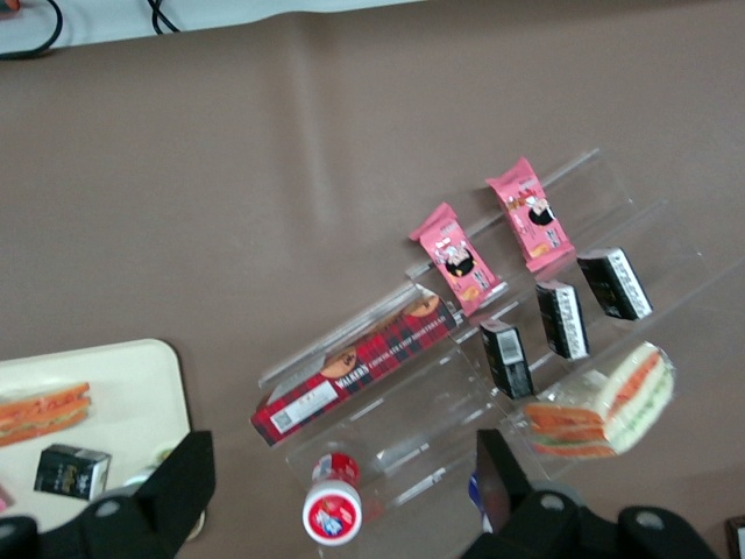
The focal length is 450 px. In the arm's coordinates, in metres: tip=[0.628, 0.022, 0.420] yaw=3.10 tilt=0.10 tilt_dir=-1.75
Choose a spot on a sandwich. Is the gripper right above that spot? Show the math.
Sandwich: pixel (598, 414)
Where the gripper would land: (367, 312)
Error right in the picture ≈ 0.179 m
Error up in the picture ≈ -0.058 m
Picture right, in the arm's axes = (cos(yaw), sin(yaw)) = (cos(3.10), sin(3.10)) = (-0.999, 0.042)
Picture up, in the arm's axes = (-sin(yaw), cos(yaw)) = (-0.042, -0.999)
Move = error right × picture right + error up × picture up = 0.179 × (-0.999, 0.042) + (-0.058) × (-0.042, -0.999) = (-0.176, 0.065) m
Target = tip + move = (0.628, 0.022) + (-0.176, 0.065) = (0.452, 0.087) m
Distance to move = √((-0.176)² + 0.065²) = 0.188 m
Lined up (within 0.02 m)? 0.188 ≥ 0.02, so no
